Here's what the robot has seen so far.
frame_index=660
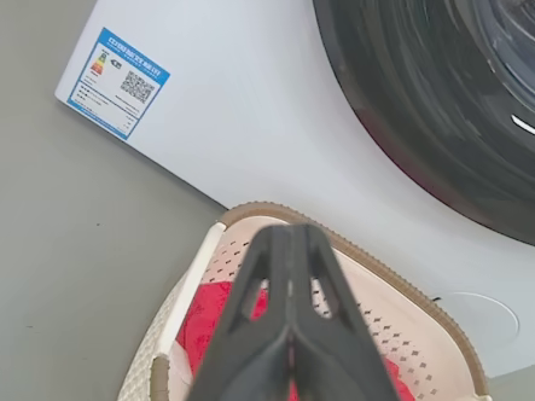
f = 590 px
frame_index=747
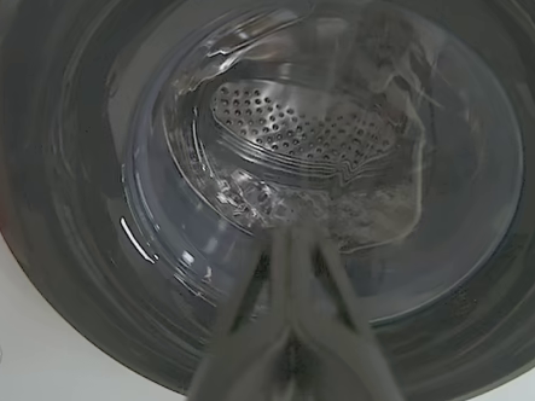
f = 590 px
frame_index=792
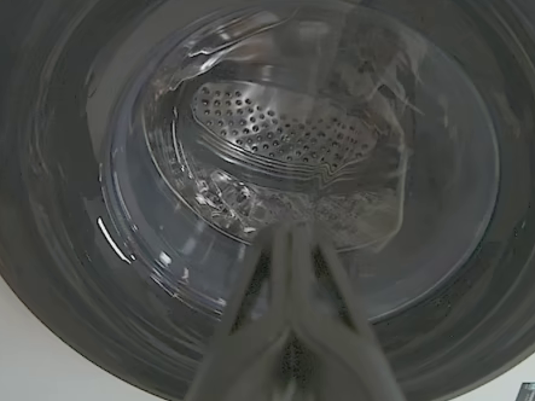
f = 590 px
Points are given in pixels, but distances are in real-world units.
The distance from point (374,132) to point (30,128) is 26 cm.
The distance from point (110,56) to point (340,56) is 17 cm.
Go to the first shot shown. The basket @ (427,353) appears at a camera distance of 57 cm.
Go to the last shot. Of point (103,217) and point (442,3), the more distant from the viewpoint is point (103,217).
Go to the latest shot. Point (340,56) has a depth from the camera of 44 cm.
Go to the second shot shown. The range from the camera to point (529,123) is 41 cm.
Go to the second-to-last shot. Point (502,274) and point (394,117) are 16 cm apart.
